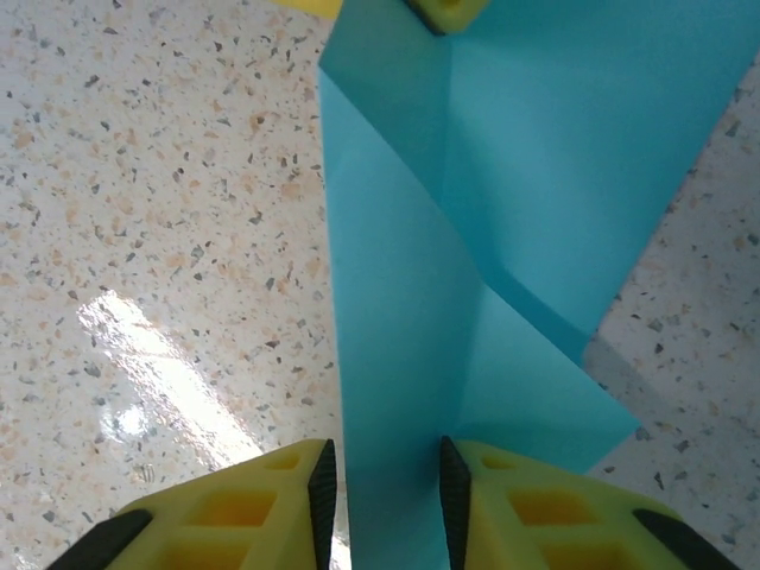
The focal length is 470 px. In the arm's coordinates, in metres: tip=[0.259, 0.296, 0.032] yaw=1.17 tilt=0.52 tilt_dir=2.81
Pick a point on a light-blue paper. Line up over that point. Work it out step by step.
Light-blue paper: at (507, 157)
Where the gripper would land: (388, 462)
Offset right in the image: about 0.028 m
Offset up in the image: about 0.066 m
Image right, in the arm's axes = (cos(yaw), sin(yaw)) = (cos(1.17), sin(1.17)) = (0.390, 0.921)
Image up, in the arm's axes = (-sin(yaw), cos(yaw)) = (-0.921, 0.390)
Move = offset right * image right + offset up * image up = 0.028 * (0.390, 0.921) + 0.066 * (-0.921, 0.390) = (-0.050, 0.052) m
Target = tip + move = (0.259, 0.296) + (-0.050, 0.052) = (0.209, 0.348) m
Distance to move = sqrt((-0.050)^2 + 0.052^2) = 0.072 m
Lined up already (within 0.02 m)? 0.072 >= 0.02, so no
